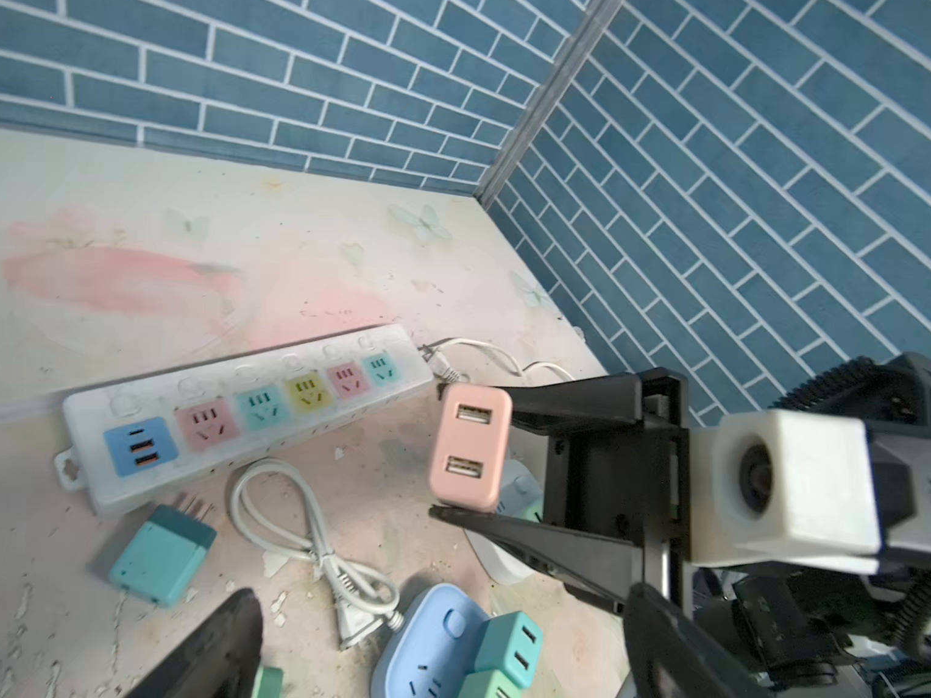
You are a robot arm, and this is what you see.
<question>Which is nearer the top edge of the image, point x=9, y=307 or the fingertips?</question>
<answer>point x=9, y=307</answer>
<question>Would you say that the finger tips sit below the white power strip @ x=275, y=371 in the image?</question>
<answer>yes</answer>
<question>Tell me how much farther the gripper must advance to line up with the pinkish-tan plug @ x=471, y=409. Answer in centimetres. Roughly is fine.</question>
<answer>approx. 6 centimetres</answer>
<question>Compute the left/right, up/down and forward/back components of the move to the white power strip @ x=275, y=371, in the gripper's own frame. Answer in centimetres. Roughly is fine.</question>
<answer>left by 15 centimetres, down by 8 centimetres, forward by 25 centimetres</answer>
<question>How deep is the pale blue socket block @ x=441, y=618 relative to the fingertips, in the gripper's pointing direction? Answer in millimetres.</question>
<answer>approx. 136 millimetres</answer>
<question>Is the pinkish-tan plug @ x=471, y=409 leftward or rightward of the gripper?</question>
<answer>right</answer>
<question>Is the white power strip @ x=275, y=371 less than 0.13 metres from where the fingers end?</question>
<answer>no</answer>
